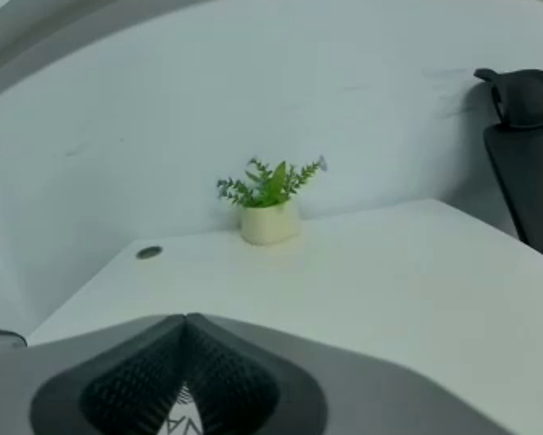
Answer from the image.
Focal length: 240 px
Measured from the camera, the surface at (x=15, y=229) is 56.4 cm away.
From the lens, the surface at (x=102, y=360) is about 5.8 cm away.
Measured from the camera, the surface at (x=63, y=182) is 54.1 cm away.
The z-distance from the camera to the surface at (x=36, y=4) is 28.9 cm.
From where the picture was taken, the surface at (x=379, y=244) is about 46.8 cm away.
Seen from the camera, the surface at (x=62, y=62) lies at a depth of 42.9 cm.
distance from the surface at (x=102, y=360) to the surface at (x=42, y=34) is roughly 90.6 cm
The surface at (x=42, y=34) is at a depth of 38.5 cm.
